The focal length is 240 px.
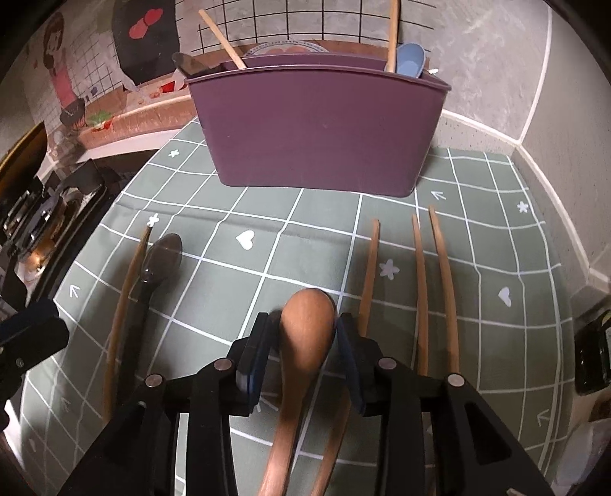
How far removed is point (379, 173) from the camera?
17.1cm

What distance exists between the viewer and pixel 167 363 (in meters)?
0.12

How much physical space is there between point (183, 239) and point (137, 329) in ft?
0.25

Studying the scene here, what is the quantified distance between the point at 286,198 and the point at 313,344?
122mm

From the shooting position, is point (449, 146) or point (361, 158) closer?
point (361, 158)

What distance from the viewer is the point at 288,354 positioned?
11.0cm

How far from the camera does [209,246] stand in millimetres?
161

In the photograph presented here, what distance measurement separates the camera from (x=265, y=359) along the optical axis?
0.09 m

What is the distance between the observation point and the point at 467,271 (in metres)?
0.14

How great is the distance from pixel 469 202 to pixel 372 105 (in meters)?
0.14

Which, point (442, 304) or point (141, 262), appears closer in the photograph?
point (442, 304)

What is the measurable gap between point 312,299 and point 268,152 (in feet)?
0.39

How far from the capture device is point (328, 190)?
0.19 m

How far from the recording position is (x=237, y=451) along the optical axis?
8.8cm

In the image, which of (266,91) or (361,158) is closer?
(266,91)

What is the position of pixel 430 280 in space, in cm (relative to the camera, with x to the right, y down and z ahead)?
(8.4, 1.4, 14.0)

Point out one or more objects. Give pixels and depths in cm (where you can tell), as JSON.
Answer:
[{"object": "blue spoon", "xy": [411, 59]}, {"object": "purple utensil holder", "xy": [317, 126], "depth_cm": 14.4}, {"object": "wooden chopstick", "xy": [122, 301], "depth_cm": 13.4}, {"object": "wooden spoon", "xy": [306, 336], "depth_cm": 11.2}, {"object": "black spoon", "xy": [153, 275], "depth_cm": 14.9}]

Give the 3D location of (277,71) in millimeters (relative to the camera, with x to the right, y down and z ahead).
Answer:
(-17, -116, 110)
